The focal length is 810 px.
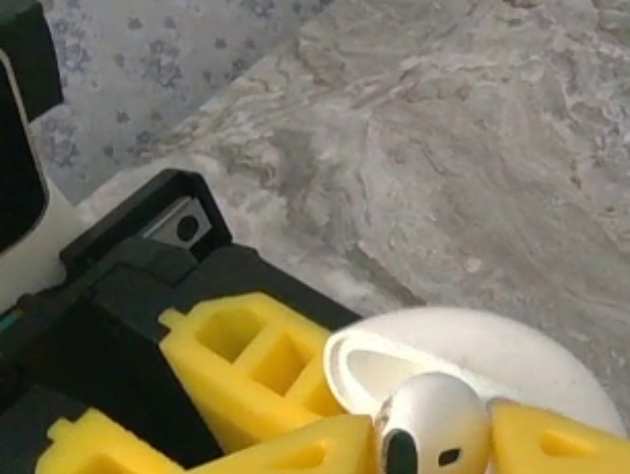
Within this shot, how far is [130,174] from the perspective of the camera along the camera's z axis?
2.320 feet

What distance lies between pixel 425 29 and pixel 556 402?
59.3 centimetres

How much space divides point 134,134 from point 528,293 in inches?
18.12

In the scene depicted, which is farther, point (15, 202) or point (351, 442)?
point (15, 202)

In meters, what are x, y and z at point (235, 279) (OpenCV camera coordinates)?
(-0.015, 0.008, 0.158)

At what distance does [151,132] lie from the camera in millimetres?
782

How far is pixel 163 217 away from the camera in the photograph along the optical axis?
0.187 m

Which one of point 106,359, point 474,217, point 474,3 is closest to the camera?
point 106,359

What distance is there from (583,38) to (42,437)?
1.691 ft

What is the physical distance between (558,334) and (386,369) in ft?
1.031

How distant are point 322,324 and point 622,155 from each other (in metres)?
0.375

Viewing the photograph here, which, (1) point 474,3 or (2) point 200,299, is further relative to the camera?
(1) point 474,3

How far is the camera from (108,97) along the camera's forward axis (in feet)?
2.447

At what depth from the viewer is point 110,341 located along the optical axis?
163mm

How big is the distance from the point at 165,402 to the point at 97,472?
31mm

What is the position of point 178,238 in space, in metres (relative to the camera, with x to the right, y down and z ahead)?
(-0.031, 0.000, 0.190)

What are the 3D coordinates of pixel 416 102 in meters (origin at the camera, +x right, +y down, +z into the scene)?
(0.077, -0.102, 0.600)

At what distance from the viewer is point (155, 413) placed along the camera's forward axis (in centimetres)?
17.2

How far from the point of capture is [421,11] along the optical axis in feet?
2.248

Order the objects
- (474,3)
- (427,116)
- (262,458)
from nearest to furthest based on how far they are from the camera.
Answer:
(262,458) → (427,116) → (474,3)

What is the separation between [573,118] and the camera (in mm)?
510

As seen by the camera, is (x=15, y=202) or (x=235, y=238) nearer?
(x=15, y=202)

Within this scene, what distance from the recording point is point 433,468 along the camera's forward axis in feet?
0.284
